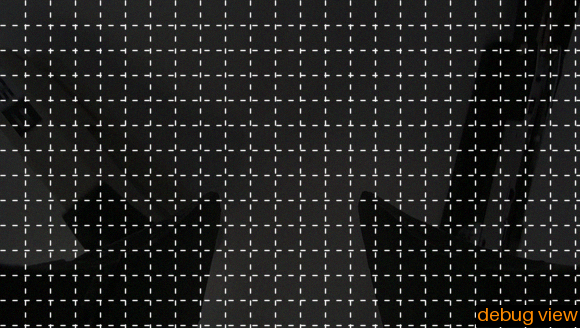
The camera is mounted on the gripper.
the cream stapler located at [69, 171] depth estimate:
13.1 centimeters.
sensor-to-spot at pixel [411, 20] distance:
18.4 centimeters.
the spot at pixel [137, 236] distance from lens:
8.9 centimeters.
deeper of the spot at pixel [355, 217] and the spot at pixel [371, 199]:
The spot at pixel [355, 217].
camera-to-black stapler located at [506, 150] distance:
18.6 centimeters.
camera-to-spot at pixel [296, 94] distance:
18.5 centimeters.
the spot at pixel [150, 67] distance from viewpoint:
17.3 centimeters.
